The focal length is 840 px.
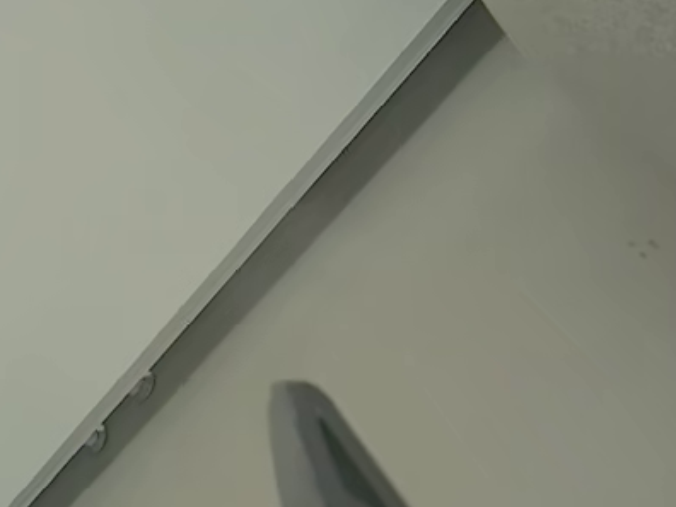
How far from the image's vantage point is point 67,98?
0.667 meters

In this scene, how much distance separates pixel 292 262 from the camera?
0.867 meters

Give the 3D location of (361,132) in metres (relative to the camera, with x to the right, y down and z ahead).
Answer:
(0.019, -0.117, 0.880)

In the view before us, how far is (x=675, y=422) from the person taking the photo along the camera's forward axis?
0.558 meters

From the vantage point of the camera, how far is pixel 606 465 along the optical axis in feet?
1.868

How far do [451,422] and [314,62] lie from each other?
1.022 ft

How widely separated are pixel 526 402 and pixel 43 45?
43.8 cm

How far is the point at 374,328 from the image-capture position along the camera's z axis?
0.750 m

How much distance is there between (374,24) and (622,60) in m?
0.412

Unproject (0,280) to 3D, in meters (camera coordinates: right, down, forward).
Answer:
(-0.300, 0.022, 0.724)

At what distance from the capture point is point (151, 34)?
67.0 cm

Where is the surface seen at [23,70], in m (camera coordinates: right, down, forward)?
(-0.242, -0.148, 0.640)

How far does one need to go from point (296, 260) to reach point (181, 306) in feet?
0.404

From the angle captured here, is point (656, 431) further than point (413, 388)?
No

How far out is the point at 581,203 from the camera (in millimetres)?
677

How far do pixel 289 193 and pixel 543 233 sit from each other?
222 mm

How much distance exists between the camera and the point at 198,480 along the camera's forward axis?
31.68 inches

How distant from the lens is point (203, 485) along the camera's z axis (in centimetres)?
79.7

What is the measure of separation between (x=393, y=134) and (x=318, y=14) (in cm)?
16.8
